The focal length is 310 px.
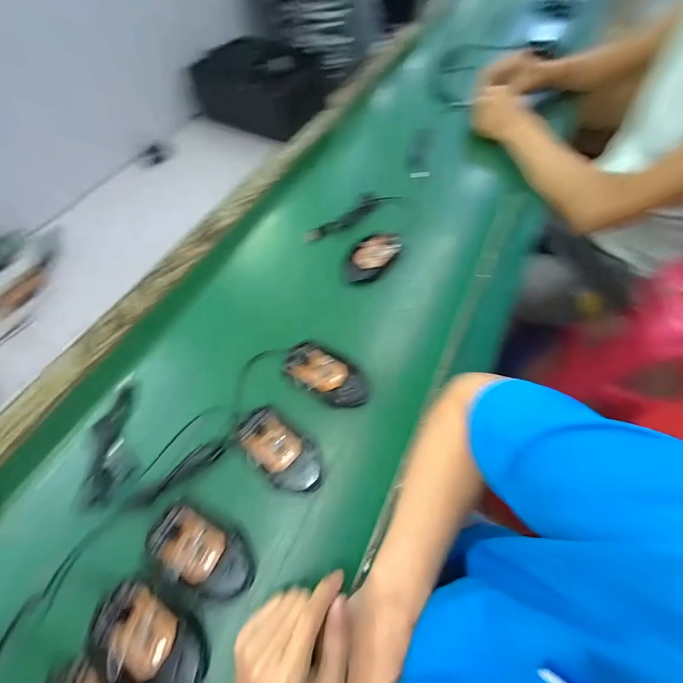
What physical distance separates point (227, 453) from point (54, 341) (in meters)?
0.36

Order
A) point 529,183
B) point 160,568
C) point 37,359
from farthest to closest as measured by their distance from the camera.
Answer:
point 529,183 → point 37,359 → point 160,568

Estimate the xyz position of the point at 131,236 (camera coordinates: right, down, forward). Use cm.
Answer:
(-39.1, -19.5, 57.3)

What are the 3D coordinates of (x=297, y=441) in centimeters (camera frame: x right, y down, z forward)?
(-5.0, 11.5, 35.5)

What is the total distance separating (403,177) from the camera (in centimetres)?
60.1

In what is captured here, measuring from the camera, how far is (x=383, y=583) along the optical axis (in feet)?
0.90

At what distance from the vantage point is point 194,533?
1.028ft

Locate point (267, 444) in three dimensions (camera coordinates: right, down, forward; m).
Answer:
(-0.084, 0.117, 0.349)

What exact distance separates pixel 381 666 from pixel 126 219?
2.372 feet

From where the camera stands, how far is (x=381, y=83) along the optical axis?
30.12 inches

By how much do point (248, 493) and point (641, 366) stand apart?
4.903 feet

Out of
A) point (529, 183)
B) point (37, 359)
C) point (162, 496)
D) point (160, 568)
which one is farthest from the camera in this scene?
point (529, 183)

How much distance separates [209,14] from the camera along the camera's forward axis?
637 millimetres

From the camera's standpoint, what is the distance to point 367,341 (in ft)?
2.03

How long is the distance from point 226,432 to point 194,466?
46 millimetres

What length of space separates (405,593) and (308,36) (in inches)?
38.46

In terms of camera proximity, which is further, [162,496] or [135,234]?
[135,234]

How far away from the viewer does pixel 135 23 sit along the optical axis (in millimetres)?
575

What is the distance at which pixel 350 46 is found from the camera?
0.69m

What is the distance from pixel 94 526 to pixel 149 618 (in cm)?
11.0

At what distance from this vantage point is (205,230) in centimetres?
51.3

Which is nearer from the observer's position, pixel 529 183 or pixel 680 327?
pixel 529 183

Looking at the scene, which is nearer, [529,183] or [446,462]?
[446,462]
